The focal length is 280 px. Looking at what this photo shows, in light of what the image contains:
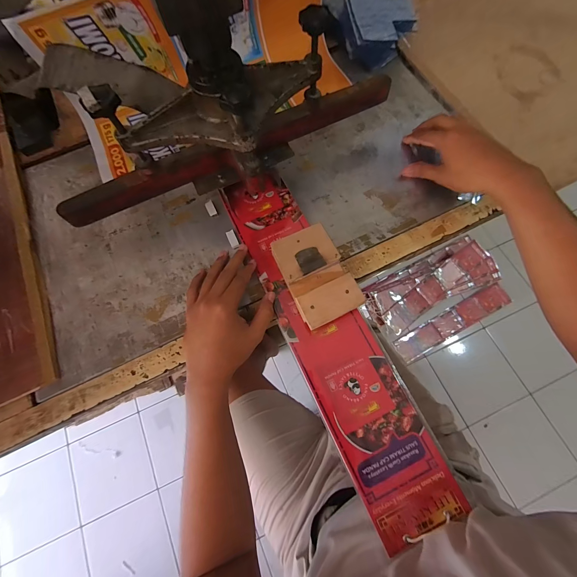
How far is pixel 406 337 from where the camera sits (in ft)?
4.05

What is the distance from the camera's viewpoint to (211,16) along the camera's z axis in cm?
24.5

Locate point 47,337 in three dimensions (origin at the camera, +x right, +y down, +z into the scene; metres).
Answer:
(-0.330, 0.067, 0.389)

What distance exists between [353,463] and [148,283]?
0.36m

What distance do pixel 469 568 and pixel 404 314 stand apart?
3.482 feet

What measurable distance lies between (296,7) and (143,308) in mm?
567

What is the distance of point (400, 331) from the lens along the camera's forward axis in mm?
1221

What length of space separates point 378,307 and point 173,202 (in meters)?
0.98

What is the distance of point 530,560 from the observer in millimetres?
216

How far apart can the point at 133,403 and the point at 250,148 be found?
1269mm

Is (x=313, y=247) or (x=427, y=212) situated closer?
(x=313, y=247)

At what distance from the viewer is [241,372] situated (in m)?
0.69

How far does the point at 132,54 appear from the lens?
0.48 metres

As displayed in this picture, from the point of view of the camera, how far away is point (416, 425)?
0.34 meters

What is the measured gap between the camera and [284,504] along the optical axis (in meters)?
0.50

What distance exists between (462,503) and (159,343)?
0.41 m

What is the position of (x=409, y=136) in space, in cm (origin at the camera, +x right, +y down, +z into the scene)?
(19.0, -24.0, 44.8)

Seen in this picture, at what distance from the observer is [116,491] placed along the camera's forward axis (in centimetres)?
112.4

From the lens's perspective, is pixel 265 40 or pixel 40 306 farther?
pixel 265 40

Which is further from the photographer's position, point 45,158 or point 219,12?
point 45,158

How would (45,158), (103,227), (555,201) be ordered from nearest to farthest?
(555,201), (103,227), (45,158)

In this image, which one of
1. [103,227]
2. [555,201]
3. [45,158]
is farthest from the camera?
[45,158]

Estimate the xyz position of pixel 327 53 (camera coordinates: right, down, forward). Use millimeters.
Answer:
(76, -460, 556)
